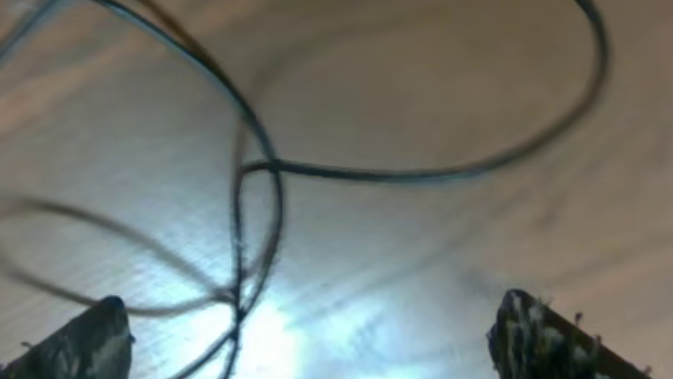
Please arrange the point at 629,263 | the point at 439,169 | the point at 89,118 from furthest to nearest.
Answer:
the point at 629,263, the point at 439,169, the point at 89,118

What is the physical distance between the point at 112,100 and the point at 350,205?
5.16 inches

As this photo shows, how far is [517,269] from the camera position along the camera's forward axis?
0.316 meters

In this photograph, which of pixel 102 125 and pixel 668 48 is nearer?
pixel 102 125

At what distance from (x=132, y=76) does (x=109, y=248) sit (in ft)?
0.292

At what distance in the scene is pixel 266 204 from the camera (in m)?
0.276

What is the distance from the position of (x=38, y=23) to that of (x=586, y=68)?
0.906 ft

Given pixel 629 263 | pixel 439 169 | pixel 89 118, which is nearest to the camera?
pixel 89 118

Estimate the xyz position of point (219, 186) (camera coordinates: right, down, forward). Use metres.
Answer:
(-0.060, -0.002, 0.269)

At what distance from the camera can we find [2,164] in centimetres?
24.6

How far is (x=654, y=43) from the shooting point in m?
0.291

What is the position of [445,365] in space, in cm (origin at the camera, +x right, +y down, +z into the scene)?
(6.4, 10.3, 32.5)

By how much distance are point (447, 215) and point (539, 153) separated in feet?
0.199

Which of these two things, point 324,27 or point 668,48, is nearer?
point 324,27

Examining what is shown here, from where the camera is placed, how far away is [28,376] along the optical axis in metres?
0.064

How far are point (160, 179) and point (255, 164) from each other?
0.048 m

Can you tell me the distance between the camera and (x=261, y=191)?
10.78 inches

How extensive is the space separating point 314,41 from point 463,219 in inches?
5.00

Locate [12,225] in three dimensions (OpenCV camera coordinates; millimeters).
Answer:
(-161, 18, 255)

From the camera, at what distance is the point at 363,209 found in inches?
11.31

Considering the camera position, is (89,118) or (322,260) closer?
(89,118)

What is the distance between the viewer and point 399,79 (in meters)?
0.271

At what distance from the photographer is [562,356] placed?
7.5 cm
